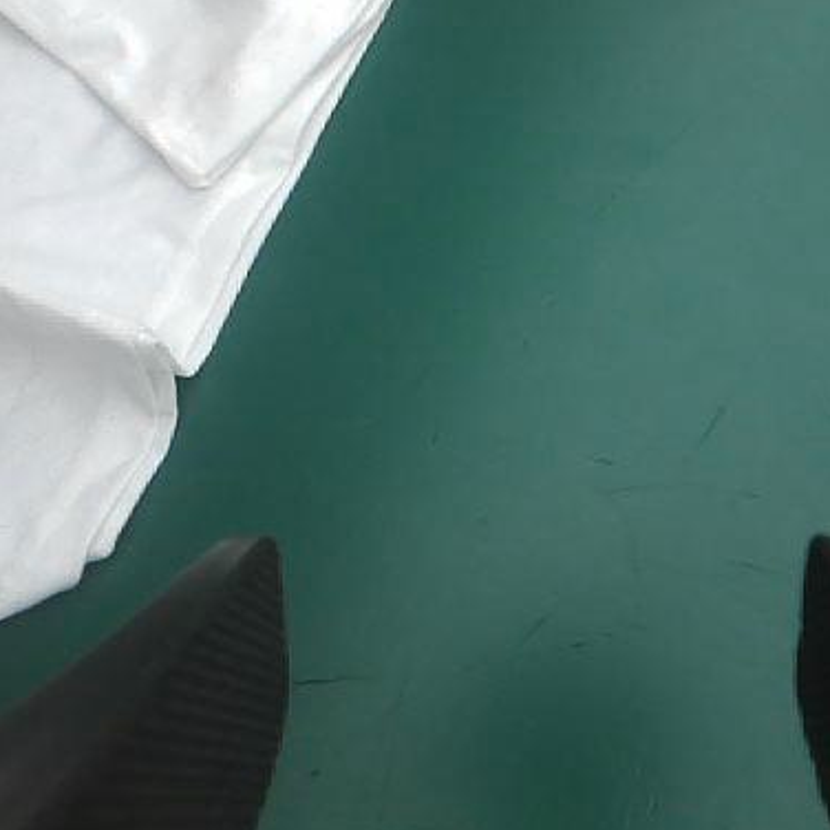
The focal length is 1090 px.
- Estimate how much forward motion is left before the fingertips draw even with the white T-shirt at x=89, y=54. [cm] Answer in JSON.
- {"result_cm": 29.9}
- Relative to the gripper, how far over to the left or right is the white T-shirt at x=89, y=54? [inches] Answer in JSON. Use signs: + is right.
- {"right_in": -6.2}
